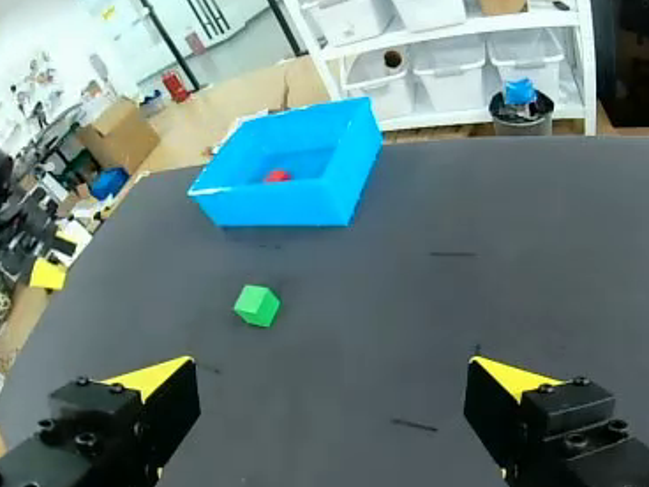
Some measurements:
Between the spot at pixel column 233, row 59 and the spot at pixel column 381, row 120, what's the distance?
Options: 2.73m | 8.09m | 13.91m | 4.70m

2.73m

Could you estimate how far the spot at pixel column 233, row 59 is from the camera?
Options: 6.20m | 10.62m | 3.62m | 2.11m

3.62m

Checking: how far is the spot at pixel column 288, row 27 from my camera right now?
Options: 1.55m | 0.78m | 3.09m

3.09m

What's the straight distance from the spot at pixel column 288, row 27 over to the spot at pixel column 320, row 357?
Options: 1.61m | 3.51m | 7.64m | 16.61m

3.51m

What's the distance between the spot at pixel column 90, row 108 and the spot at pixel column 92, row 83?
Options: 0.29m | 0.66m | 0.44m

0.66m

The spot at pixel column 371, row 357 is how far from the camera?
Options: 0.45m | 0.20m | 0.30m

0.30m

